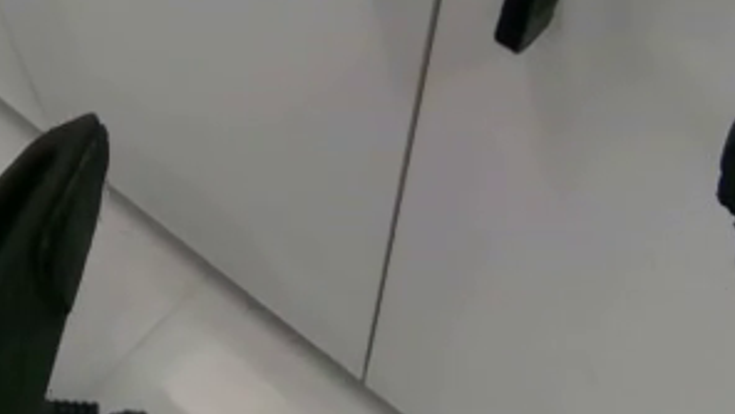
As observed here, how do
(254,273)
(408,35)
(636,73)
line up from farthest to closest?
(254,273)
(408,35)
(636,73)

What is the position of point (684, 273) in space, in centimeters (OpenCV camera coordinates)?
(12.1, 2.6, 31.5)

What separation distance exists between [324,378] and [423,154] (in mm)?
461

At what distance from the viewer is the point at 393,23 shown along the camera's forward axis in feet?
1.081

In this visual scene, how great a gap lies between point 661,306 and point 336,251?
0.241 metres

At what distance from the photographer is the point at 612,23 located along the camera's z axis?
255 mm

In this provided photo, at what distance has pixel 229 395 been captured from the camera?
79.4 cm

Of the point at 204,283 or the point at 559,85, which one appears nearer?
the point at 559,85

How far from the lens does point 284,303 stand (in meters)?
0.686

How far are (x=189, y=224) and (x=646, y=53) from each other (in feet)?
1.730

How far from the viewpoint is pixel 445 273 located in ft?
1.479

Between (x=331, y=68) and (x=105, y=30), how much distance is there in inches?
8.98

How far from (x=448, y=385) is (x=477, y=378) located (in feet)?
0.159

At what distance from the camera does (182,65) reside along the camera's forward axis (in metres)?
0.499

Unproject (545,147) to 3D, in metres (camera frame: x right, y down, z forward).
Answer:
(0.069, -0.023, 0.320)

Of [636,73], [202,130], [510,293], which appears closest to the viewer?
[636,73]

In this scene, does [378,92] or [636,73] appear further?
[378,92]

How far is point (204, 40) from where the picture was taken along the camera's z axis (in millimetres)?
454

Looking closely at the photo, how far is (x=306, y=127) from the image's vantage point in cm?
44.1

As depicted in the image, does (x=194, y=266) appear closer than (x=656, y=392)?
No

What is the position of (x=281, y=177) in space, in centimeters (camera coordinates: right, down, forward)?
(-5.4, -1.9, 50.9)

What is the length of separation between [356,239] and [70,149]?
39.3 cm

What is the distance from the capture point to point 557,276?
37.7 centimetres
